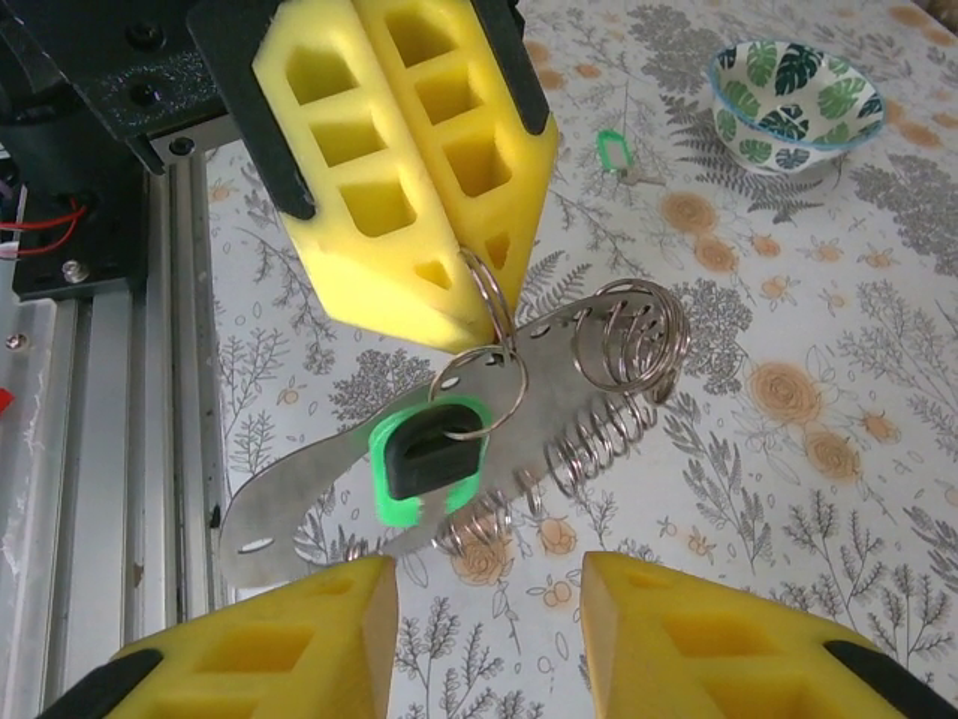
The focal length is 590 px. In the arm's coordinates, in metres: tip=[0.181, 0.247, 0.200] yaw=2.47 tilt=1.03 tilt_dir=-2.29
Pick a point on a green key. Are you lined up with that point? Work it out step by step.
Green key: at (427, 457)
Where the gripper would land if it went straight down: (453, 684)
Gap right in the picture ≈ -0.011 m
Gap up in the picture ≈ 0.020 m
Picture right, in the arm's axes = (cos(yaw), sin(yaw)) = (cos(2.47), sin(2.47)) = (-0.783, 0.622)
Picture up, in the arm's axes = (-sin(yaw), cos(yaw)) = (-0.622, -0.783)
Move = gap right × picture right + gap up × picture up = -0.011 × (-0.783, 0.622) + 0.020 × (-0.622, -0.783) = (-0.004, -0.023) m
Goal = tip + move = (0.181, 0.247) + (-0.004, -0.023) = (0.177, 0.224) m
Length of the move = √((-0.004)² + (-0.023)²) = 0.023 m
Lined up (within 0.02 m)? 0.023 ≥ 0.02, so no
